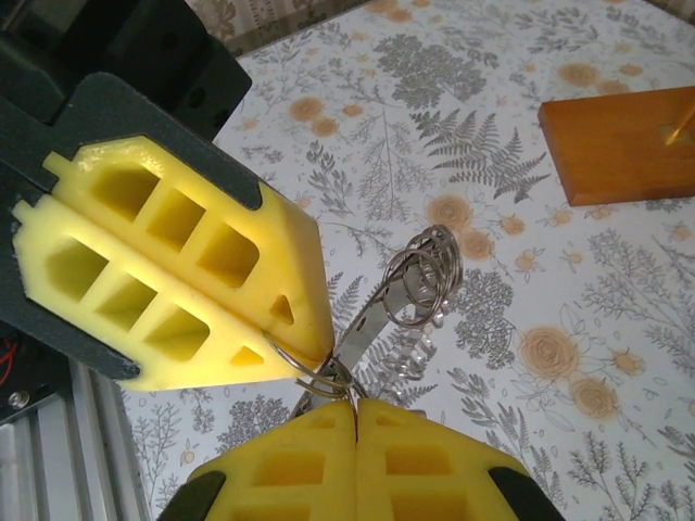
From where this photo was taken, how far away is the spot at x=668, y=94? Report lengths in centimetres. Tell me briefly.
Looks like 41.0 centimeters.
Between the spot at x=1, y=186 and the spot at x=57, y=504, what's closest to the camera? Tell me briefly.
Should be the spot at x=1, y=186.
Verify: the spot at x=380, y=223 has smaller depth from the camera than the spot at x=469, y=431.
no
